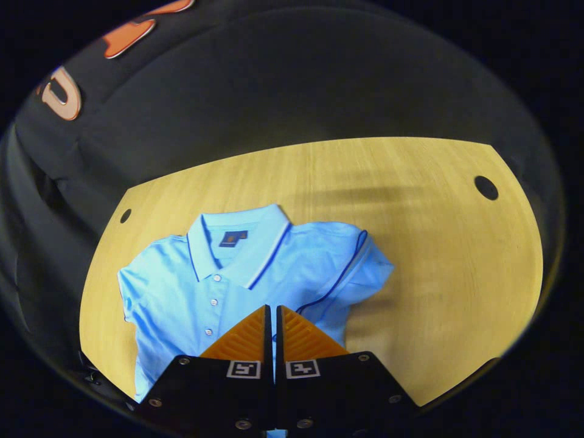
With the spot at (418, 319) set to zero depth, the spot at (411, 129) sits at 4.6 in.
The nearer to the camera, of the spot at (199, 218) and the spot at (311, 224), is the spot at (311, 224).
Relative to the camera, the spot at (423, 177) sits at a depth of 9.3 in.
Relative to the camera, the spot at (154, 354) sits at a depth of 6.2 in.
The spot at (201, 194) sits 13.4 in from the camera.
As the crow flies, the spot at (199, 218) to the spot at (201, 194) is 3.1 in.
